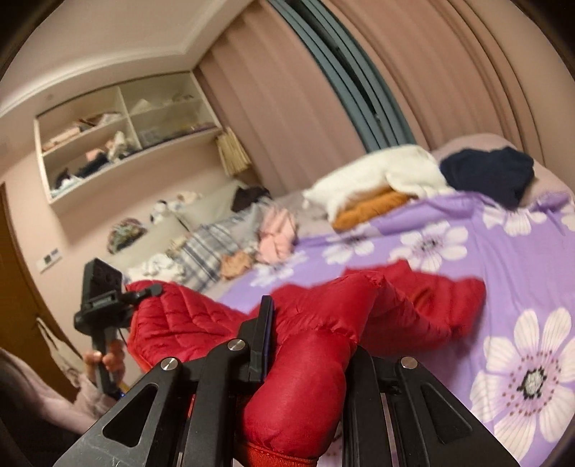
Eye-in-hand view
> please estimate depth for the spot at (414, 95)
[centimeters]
The camera is 92.7 cm from the spot at (414, 95).
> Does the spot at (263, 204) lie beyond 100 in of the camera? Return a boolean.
False
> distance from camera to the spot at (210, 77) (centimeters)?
The spot at (210, 77) sits about 156.1 cm away.
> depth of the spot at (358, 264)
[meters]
It's 0.629 m away.
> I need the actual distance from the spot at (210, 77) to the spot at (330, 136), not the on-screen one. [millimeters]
Around 1338 mm.
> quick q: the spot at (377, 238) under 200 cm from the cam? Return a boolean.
True
